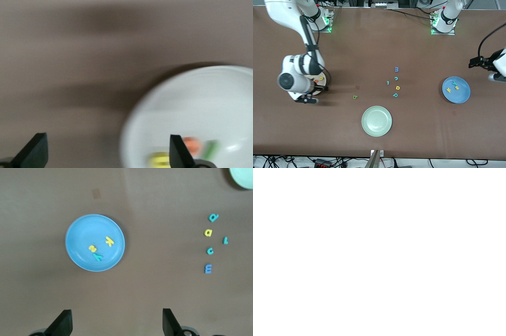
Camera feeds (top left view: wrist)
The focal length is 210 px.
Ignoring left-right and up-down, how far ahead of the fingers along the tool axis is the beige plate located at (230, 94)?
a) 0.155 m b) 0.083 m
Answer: b
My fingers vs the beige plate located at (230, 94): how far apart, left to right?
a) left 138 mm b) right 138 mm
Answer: b
